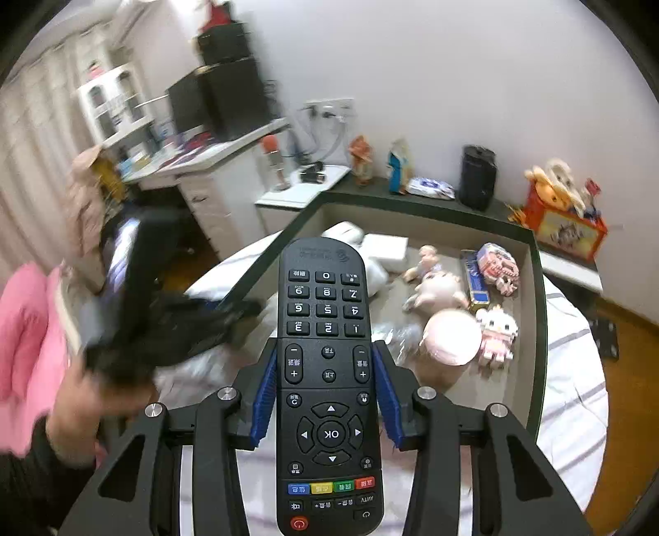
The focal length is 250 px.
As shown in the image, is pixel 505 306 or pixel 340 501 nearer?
pixel 340 501

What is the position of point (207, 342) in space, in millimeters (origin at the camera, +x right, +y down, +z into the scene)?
(-80, 41, 158)

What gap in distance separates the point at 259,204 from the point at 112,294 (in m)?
1.04

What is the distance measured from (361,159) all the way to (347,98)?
294 mm

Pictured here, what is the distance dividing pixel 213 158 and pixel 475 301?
0.97 meters

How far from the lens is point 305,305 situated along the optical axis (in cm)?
11.5

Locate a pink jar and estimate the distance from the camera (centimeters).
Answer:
(451,338), 15.8 centimeters

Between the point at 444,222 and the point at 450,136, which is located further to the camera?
the point at 450,136

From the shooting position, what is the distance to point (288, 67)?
2.802 feet

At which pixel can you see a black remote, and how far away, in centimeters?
(328, 384), 9.8 centimeters

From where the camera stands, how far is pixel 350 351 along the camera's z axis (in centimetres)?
10.6

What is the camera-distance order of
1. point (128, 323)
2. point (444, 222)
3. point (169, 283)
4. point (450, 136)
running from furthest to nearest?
point (169, 283) > point (450, 136) > point (444, 222) > point (128, 323)

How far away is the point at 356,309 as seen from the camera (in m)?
0.12

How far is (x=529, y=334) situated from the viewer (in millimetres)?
171

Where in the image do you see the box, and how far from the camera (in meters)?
[538, 313], 0.164 meters

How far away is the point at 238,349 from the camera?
0.814 ft

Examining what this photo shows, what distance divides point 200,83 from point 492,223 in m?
1.15

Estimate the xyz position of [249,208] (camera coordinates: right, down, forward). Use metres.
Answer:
(-0.335, -0.332, 1.062)

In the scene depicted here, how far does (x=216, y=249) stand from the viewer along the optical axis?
1265 mm

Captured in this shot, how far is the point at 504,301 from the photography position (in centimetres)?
22.1
